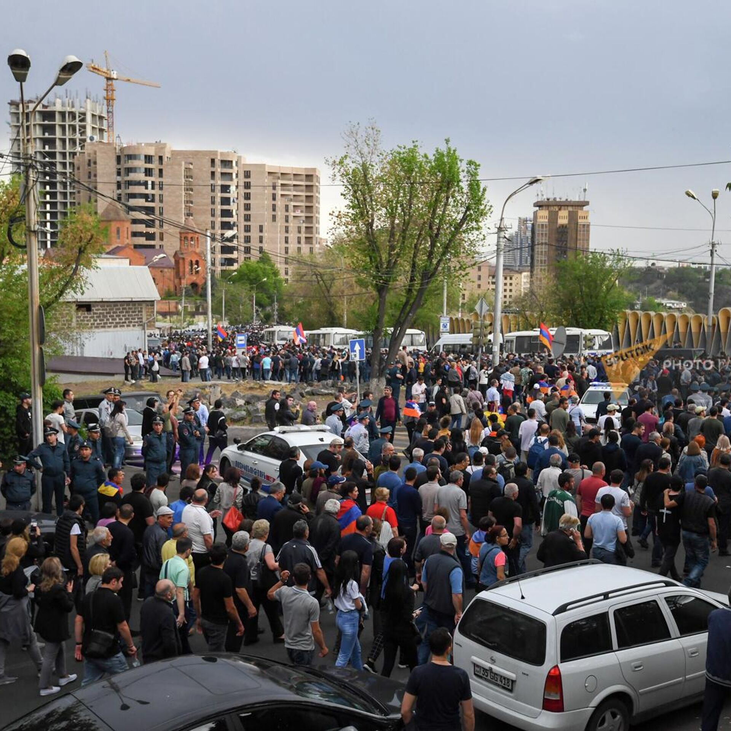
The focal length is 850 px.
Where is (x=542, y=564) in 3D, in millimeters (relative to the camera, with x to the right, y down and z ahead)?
(2559, 2878, 12320)

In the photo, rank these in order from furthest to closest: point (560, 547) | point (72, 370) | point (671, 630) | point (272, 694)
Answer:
point (72, 370) → point (560, 547) → point (671, 630) → point (272, 694)

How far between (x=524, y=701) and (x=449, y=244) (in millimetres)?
29100

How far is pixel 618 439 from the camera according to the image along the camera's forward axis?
1464 centimetres

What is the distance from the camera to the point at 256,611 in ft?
29.4

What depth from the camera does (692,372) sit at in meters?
30.6

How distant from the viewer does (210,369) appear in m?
40.9

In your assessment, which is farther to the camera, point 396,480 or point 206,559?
point 396,480

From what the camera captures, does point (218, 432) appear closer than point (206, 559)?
No

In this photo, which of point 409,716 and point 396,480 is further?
point 396,480

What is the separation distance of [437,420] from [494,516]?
1012 centimetres

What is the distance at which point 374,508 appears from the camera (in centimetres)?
992

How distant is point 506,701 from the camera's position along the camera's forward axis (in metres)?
7.03

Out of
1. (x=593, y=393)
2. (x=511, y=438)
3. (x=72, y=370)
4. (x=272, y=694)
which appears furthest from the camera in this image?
(x=72, y=370)

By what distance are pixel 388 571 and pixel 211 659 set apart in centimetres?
282

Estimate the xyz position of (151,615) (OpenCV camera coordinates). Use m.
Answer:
(-1.85, 2.15, 7.35)

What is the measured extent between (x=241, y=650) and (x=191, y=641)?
826 mm

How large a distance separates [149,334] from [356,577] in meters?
64.2

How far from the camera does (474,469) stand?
41.5ft

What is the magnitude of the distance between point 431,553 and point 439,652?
9.20ft

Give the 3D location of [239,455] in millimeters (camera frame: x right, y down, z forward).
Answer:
(-2320, 1648, 15688)

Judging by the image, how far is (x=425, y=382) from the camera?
32.8 metres

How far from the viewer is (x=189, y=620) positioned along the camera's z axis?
913 cm
